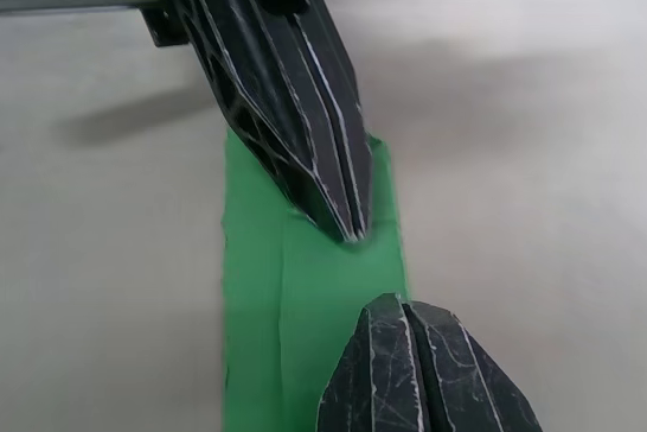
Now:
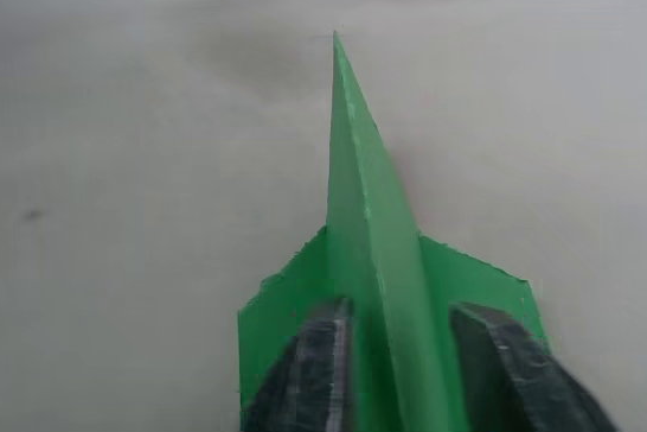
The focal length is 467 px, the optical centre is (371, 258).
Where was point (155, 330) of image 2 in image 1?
[167, 214]
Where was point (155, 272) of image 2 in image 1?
[156, 158]
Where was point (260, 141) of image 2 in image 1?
hidden
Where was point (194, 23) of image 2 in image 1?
out of view
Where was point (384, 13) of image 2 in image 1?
out of view
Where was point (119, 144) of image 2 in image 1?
[87, 47]
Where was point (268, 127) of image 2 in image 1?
hidden
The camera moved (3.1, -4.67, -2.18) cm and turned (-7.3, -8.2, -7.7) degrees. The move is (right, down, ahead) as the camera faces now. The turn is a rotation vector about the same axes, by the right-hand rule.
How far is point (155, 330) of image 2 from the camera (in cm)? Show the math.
In image 1: (167, 214)
Lens distortion: small
With the camera's turn undone = (167, 214) rotated by (7.3, 8.2, 7.7) degrees = (250, 135)
Disparity in y = 135 − 330 = -195 px
Pixels from centre = 135 − 258 = -123 px
Depth = (focal length × move down − pixels from centre × move ahead) ÷ disparity = (467 × (-4.67) − (-123) × (-2.18)) ÷ (-195) = (-2180.89 − 268.14) ÷ (-195) = -2449.03 ÷ (-195) = 12.6 cm
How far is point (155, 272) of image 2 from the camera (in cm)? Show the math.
In image 1: (156, 158)
Lens distortion: small
With the camera's turn undone = (156, 158) rotated by (7.3, 8.2, 7.7) degrees = (245, 77)
Disparity in y = 77 − 272 = -195 px
Pixels from centre = 77 − 258 = -181 px
Depth = (focal length × move down − pixels from centre × move ahead) ÷ disparity = (467 × (-4.67) − (-181) × (-2.18)) ÷ (-195) = (-2180.89 − 394.58) ÷ (-195) = -2575.47 ÷ (-195) = 13.2 cm
